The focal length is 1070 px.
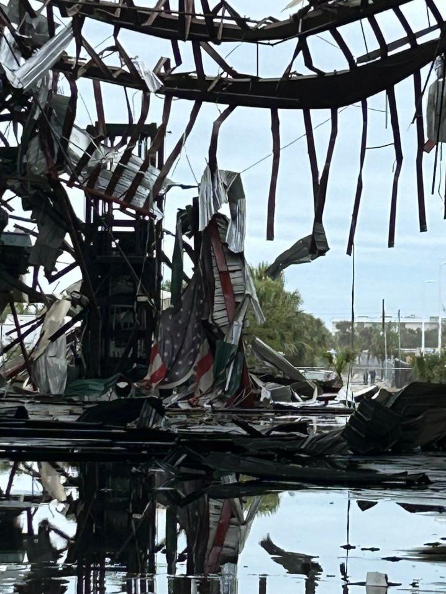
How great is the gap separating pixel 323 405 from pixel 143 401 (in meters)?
10.7

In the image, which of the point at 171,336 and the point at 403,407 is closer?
the point at 403,407

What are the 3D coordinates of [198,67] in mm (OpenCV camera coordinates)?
(-155, -1452, 6810)

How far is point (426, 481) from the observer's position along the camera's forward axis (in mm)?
7895

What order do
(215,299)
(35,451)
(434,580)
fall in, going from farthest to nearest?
(215,299), (35,451), (434,580)

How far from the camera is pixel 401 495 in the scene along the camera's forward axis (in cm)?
738

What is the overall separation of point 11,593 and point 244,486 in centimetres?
401

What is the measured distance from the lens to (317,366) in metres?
76.4

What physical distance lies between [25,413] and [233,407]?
7826mm

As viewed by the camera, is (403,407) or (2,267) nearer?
(403,407)

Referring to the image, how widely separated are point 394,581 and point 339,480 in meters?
3.99

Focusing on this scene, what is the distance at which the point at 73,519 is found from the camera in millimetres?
6076

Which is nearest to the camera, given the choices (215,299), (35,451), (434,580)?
(434,580)

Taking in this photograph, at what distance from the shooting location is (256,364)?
110ft

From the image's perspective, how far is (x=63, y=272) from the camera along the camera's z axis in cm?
2804

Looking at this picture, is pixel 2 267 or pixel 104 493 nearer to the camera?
pixel 104 493

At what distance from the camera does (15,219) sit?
94.4ft

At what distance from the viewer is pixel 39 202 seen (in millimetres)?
23717

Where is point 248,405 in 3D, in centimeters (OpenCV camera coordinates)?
(53, 222, 2187)

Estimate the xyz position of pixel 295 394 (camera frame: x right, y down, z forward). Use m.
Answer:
(1.82, 2.43, 26.52)

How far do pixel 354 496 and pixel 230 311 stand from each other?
14.7m

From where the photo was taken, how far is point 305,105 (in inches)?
336

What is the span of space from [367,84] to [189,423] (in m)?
7.90
